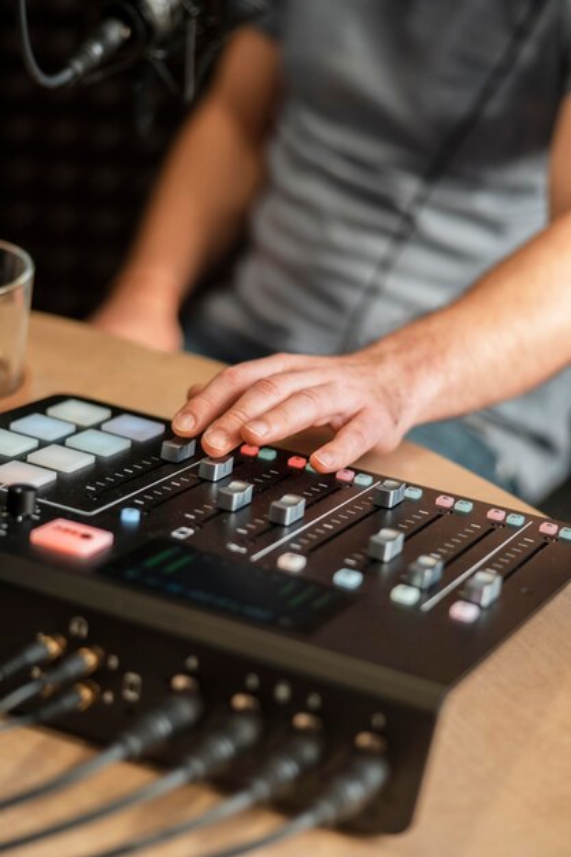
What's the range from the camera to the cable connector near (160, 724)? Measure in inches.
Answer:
43.7 in.
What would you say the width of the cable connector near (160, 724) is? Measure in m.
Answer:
0.018 m wide.
